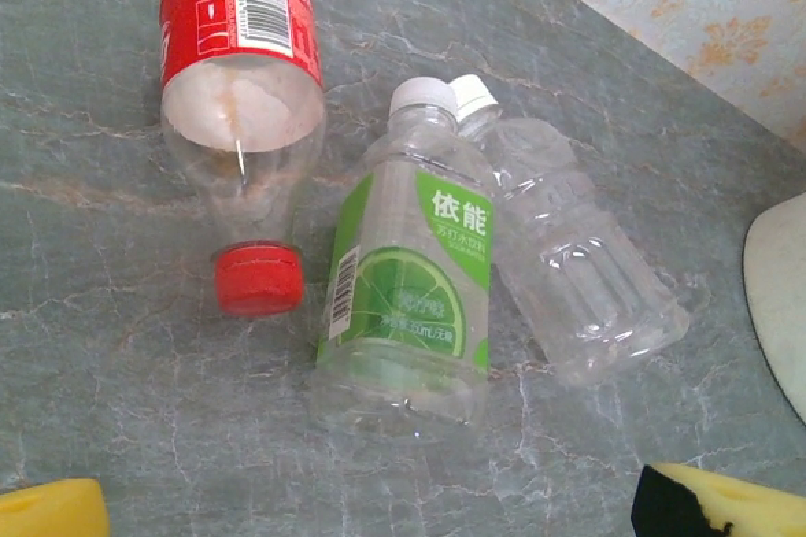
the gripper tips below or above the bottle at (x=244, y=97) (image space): below
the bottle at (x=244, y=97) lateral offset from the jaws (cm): 4 left
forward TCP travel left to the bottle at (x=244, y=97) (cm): 13
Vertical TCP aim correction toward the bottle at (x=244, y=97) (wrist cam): up
